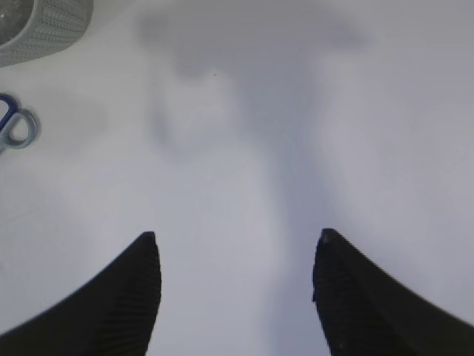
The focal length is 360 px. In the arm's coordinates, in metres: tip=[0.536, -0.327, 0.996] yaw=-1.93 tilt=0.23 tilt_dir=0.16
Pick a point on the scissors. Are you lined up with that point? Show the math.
Scissors: at (12, 114)
Spot straight below the gripper: (256, 143)
Gap right in the image ≈ -0.211 m
Gap up in the image ≈ 0.021 m
Image right, in the arm's axes = (cos(yaw), sin(yaw)) = (cos(-1.93), sin(-1.93)) = (-0.352, -0.936)
Image up, in the arm's axes = (-sin(yaw), cos(yaw)) = (0.936, -0.352)
Move = gap right × image right + gap up × image up = -0.211 × (-0.352, -0.936) + 0.021 × (0.936, -0.352) = (0.094, 0.190) m
Target = tip + move = (0.536, -0.327) + (0.094, 0.190) = (0.630, -0.137) m
Distance to move = √(0.094² + 0.190²) = 0.212 m
Lined up (within 0.02 m)? 0.212 ≥ 0.02, so no
